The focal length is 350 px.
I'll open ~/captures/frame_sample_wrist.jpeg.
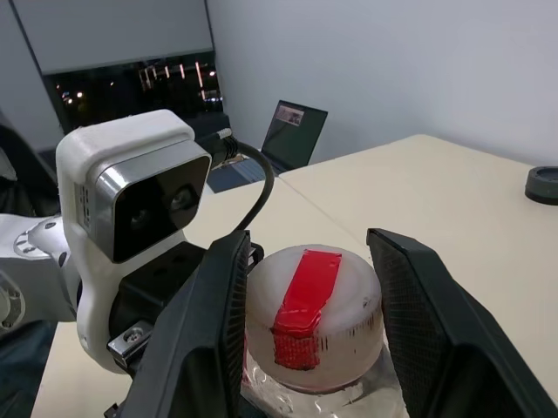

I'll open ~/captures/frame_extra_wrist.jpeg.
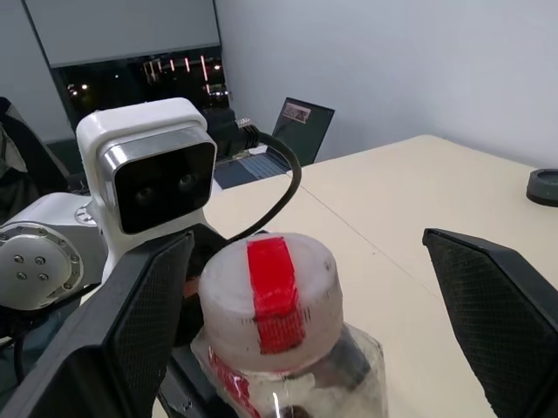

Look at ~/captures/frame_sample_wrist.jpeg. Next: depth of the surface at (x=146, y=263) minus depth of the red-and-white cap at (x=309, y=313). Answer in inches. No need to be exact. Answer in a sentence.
That's about 3in.

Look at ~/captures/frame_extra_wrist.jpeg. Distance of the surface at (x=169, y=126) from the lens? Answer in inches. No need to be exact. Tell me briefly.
Depth: 5in.

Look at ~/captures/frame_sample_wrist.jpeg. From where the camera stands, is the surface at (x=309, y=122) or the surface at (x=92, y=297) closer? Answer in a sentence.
The surface at (x=92, y=297) is the nearer one.

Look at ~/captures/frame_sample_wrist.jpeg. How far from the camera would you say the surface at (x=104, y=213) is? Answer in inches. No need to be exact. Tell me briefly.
Looks like 5in.

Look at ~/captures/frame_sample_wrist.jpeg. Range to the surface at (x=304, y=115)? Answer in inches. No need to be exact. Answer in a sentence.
The depth is 40in.

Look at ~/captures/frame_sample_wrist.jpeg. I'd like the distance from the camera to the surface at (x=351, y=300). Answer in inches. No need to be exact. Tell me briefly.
Depth: 3in.

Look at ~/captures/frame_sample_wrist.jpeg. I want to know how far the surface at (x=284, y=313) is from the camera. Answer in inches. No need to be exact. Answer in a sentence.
That's 3in.

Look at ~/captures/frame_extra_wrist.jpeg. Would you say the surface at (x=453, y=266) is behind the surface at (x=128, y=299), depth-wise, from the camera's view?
yep

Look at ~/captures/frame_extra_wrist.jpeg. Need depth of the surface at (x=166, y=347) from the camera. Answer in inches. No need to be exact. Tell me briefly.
Close to 3in.

